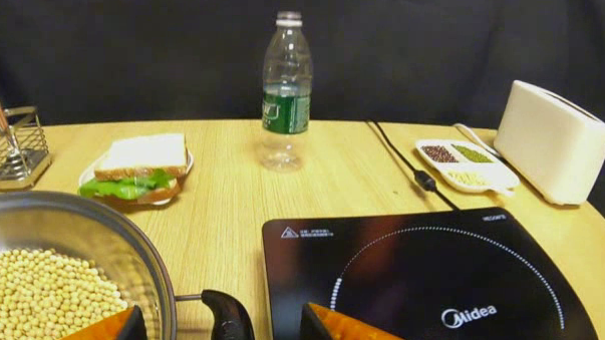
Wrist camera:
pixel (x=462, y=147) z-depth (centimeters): 51
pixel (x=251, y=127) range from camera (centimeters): 55
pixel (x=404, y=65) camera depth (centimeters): 61
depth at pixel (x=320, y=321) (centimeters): 13
